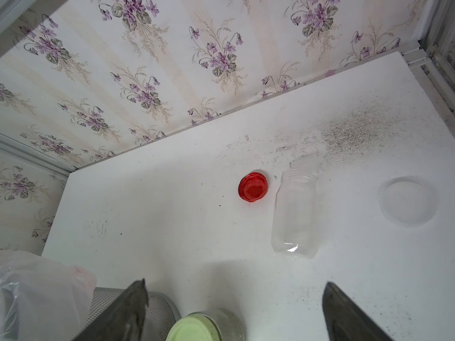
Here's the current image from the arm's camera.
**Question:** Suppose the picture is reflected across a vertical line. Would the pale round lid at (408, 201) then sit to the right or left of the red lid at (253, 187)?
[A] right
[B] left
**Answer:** B

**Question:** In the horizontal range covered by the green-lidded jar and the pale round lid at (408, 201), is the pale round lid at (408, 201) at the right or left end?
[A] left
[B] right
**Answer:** B

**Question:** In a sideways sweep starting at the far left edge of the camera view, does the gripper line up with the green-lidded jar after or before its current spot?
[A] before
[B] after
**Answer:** A

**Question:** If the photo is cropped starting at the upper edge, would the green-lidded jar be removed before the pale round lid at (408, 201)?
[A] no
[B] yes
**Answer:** A

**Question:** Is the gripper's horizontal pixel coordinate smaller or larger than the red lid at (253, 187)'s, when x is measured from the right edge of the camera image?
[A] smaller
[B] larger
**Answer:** B

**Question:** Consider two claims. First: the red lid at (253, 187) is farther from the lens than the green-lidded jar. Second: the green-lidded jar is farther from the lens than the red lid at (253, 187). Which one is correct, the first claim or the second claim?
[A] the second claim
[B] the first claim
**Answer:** B

